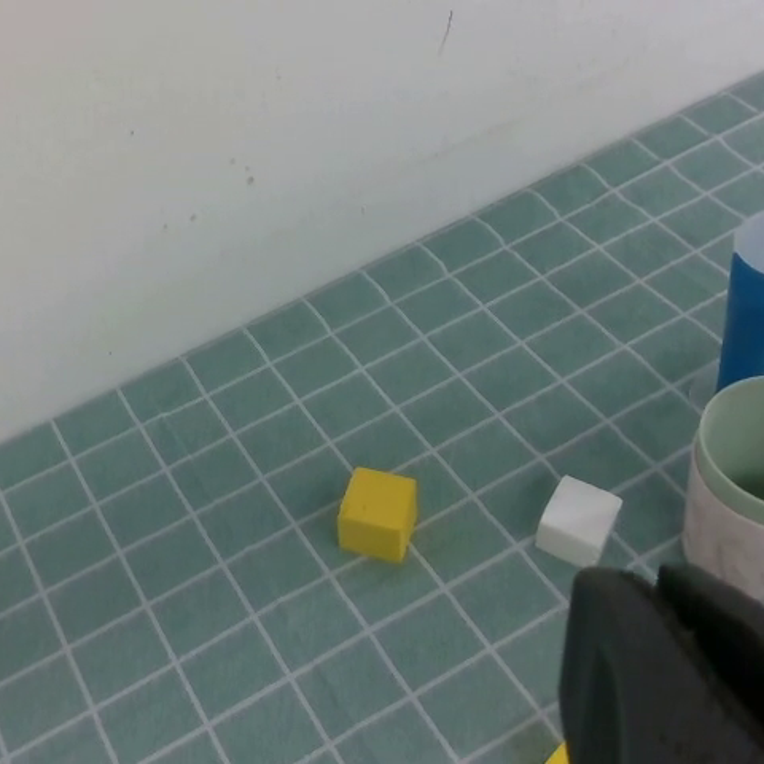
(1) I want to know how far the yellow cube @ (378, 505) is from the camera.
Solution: Somewhere near 52.6 cm.
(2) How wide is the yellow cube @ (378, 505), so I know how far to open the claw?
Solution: I'd say 4.1 cm.
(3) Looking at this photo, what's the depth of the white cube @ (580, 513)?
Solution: About 51.5 cm.
